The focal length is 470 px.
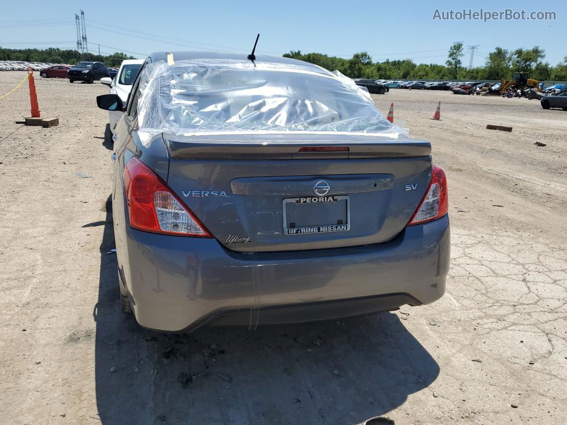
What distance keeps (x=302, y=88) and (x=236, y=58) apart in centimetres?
72

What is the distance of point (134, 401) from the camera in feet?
7.98

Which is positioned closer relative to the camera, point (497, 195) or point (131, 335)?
point (131, 335)

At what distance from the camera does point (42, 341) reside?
291cm

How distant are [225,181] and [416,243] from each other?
111 cm

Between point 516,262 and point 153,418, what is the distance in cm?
357

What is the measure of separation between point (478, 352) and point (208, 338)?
5.71ft

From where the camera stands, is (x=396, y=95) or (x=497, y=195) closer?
(x=497, y=195)

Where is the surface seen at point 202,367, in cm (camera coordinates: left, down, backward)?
(48, 91, -275)

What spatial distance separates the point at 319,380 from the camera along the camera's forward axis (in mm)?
2693

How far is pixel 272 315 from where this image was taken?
2368mm

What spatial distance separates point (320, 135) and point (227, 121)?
2.21 feet

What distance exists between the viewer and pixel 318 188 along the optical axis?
2.37 meters

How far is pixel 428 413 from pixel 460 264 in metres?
2.19

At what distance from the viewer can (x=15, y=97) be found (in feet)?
60.3

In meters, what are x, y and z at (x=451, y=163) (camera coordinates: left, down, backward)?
(-3.29, -0.97, -9.11)

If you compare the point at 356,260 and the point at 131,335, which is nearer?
the point at 356,260

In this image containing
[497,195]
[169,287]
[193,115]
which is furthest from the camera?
[497,195]

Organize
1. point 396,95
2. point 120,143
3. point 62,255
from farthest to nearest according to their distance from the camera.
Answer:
point 396,95 > point 62,255 > point 120,143

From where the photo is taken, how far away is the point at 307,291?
238 cm

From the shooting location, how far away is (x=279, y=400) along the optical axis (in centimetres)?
251

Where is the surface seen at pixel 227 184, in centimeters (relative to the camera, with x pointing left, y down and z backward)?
(27, -14, -225)

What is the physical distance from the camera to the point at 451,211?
5.93 meters
